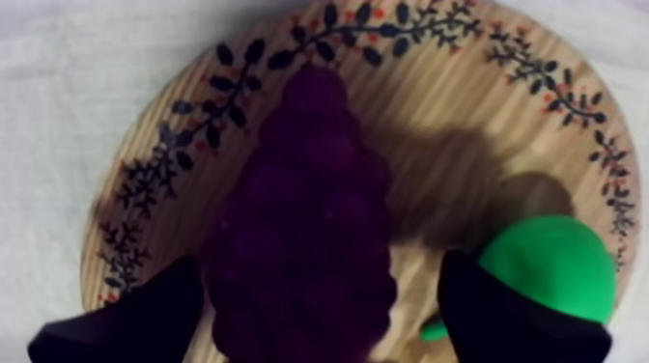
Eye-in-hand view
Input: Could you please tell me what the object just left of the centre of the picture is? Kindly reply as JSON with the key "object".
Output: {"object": "bunch of purple grapes"}
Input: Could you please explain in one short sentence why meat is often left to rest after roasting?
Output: Resting helps the meat keep more of its juices when it is cut.
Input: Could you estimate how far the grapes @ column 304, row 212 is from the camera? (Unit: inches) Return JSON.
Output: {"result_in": 3.9}
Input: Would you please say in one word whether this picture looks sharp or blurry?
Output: Blurry
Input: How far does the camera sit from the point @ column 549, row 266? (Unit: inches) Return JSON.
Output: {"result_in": 4.6}
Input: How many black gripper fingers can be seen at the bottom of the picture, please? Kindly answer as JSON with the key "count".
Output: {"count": 2}
